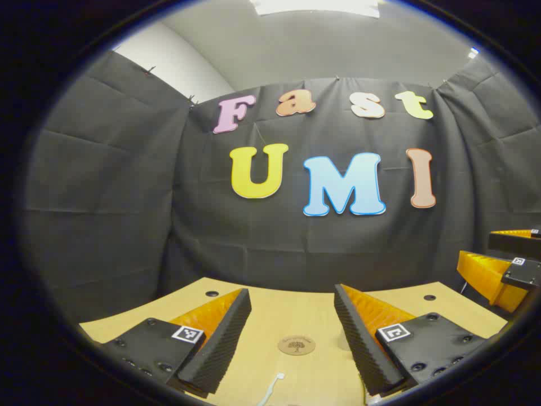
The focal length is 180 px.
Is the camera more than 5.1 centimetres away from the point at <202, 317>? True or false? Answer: true
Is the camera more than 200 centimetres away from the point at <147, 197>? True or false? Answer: false
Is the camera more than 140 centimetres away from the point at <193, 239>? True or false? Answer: false
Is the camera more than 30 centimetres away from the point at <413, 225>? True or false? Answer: true
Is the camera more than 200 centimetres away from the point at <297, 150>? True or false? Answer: false
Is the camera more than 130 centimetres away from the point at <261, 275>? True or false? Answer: false
